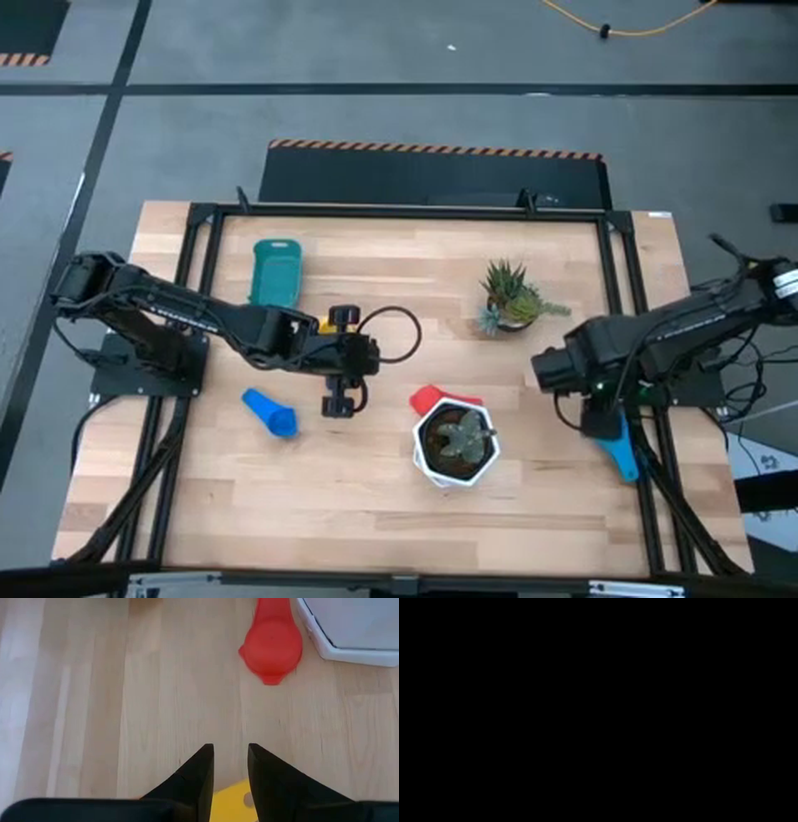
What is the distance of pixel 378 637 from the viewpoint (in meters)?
0.174

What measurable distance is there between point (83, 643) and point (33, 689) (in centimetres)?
9.4

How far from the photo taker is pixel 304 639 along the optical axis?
23.7cm

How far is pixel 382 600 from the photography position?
0.461ft

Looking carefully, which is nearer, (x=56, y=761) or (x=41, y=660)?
(x=56, y=761)

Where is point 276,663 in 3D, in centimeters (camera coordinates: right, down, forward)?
(7.5, -4.5, 22.0)

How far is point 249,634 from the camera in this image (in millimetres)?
230

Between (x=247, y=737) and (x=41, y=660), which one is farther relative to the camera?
(x=41, y=660)

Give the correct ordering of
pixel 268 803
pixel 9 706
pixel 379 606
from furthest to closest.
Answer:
pixel 9 706 → pixel 379 606 → pixel 268 803

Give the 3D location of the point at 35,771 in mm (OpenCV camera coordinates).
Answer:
(-203, 76, 288)

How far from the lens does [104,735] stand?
0.274m

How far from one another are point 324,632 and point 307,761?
123mm

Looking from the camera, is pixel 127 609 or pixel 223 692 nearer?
pixel 223 692

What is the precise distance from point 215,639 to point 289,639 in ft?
0.280

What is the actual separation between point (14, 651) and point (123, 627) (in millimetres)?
179

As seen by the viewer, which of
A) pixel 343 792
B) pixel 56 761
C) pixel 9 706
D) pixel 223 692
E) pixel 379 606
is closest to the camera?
pixel 379 606

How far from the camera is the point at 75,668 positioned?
1.014 ft

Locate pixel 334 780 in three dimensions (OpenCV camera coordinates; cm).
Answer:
(12.4, 6.5, 20.2)

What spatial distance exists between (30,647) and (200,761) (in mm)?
370

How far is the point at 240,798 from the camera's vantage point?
172 mm

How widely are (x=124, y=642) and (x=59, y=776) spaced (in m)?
0.183

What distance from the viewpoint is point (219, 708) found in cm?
24.5

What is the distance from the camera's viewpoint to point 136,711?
271 mm
